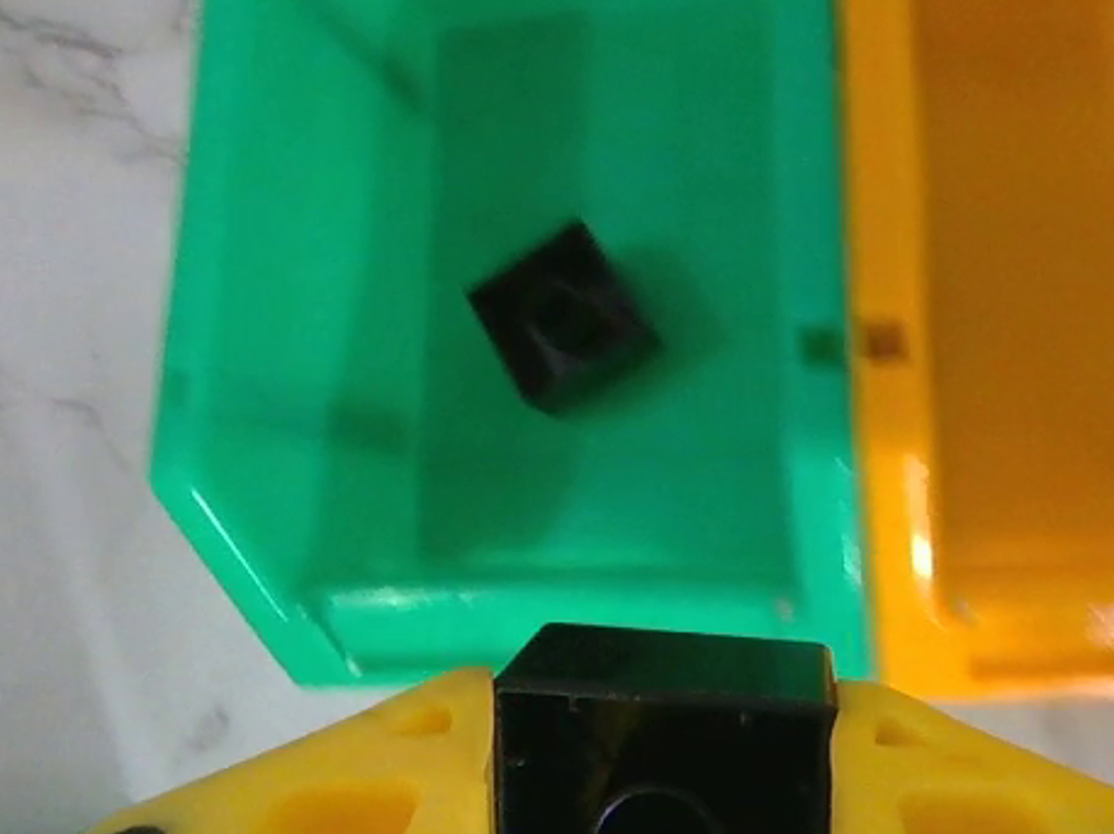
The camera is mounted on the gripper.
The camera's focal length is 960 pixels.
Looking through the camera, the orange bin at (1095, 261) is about 20.7 centimetres away.
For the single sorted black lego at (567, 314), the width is 3.3 centimetres.
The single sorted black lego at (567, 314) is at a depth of 21.0 centimetres.
